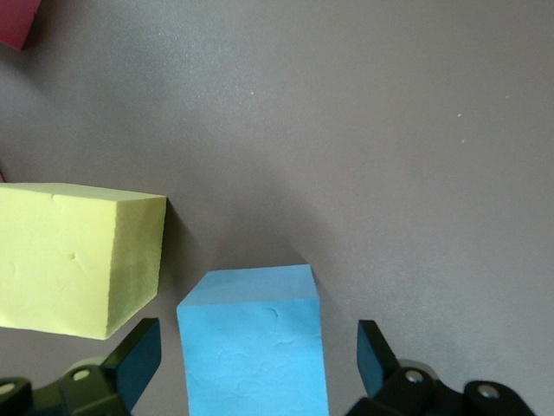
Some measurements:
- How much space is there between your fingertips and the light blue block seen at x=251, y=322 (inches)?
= 1.1
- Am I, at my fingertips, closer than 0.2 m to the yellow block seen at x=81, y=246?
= Yes.
